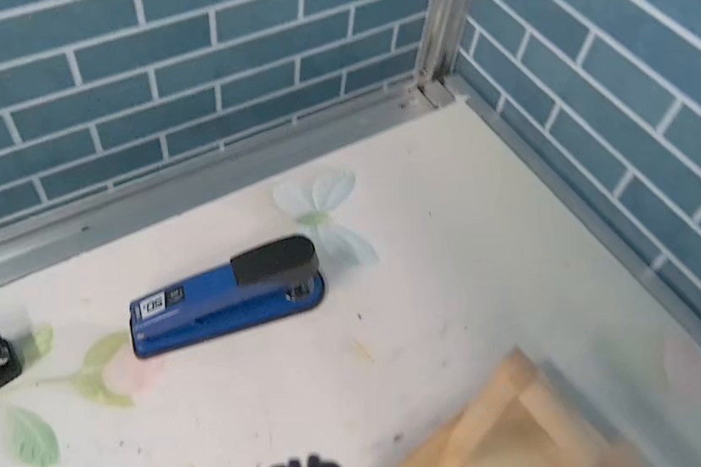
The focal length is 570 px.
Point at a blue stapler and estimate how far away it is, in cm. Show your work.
Location: (269, 282)
Edge pixels: (131, 323), (318, 267)
Size in the image = sqrt((318 - 131)**2 + (323 - 267)**2) = 195 px
Physical size ~ 14.5 cm
Depth = focal length * physical size / size in the image = 570 * 14.5 / 195 = 42.4 cm
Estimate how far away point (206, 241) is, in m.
0.513
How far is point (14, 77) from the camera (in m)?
0.465
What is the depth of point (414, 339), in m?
0.464
